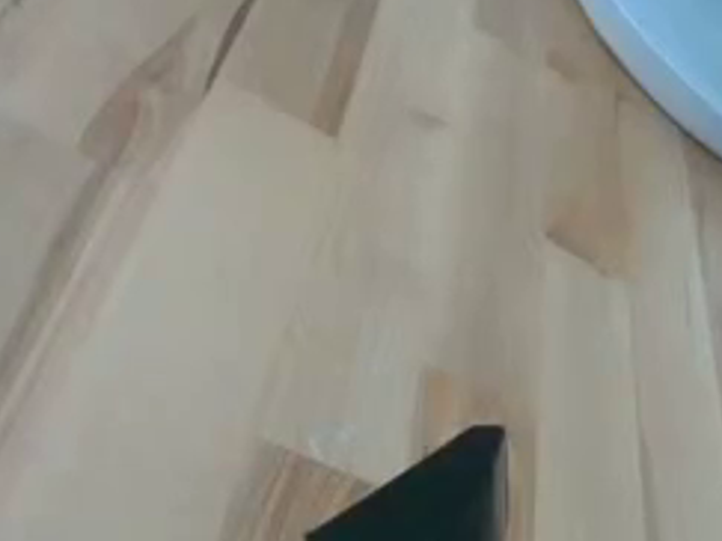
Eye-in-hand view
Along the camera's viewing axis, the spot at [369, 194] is 27.4cm out.
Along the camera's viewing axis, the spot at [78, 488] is 19.1cm out.
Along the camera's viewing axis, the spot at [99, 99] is 24.7cm out.
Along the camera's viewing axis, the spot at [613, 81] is 38.6cm out.
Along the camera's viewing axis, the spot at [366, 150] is 28.3cm out.
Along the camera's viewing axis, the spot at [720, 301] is 33.6cm out.
